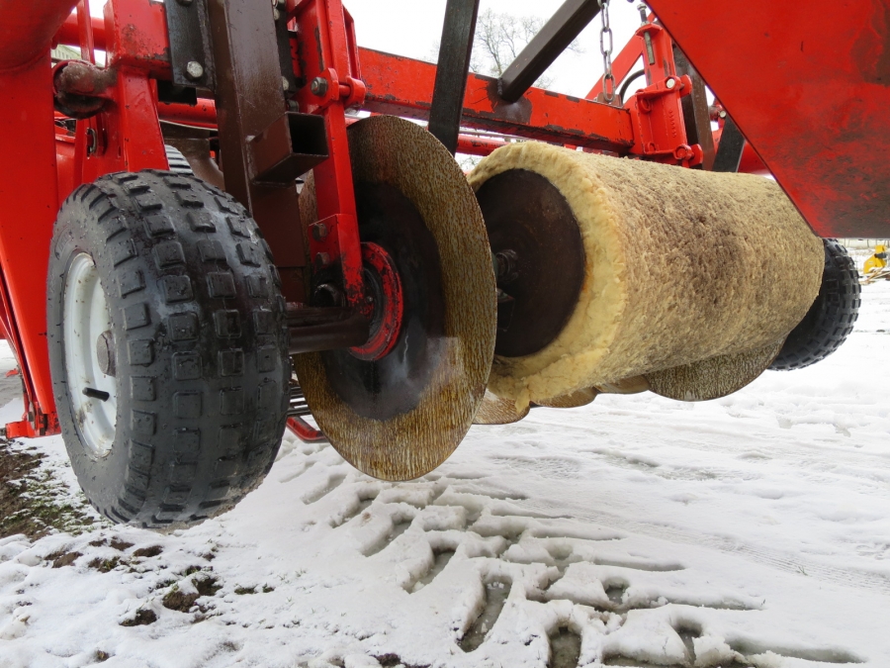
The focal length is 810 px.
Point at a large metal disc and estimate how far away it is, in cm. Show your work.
Location: (434, 321)
Edges: (399, 478), (422, 131)
Apparent span = sqrt((422 - 399)**2 + (478 - 131)**2) = 348 px
Physical span ~ 44.7 cm
Depth = focal length * physical span / apparent span = 810 * 44.7 / 348 = 104.0 cm
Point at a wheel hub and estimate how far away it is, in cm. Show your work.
Location: (90, 357)
Edges: (80, 254), (100, 456)
Apparent span = sqrt((100 - 80)**2 + (456 - 254)**2) = 203 px
Physical span ~ 23.0 cm
Depth = focal length * physical span / apparent span = 810 * 23.0 / 203 = 91.8 cm
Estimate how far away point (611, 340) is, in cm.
93.6
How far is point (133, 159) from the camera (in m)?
1.002
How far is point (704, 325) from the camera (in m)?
1.035
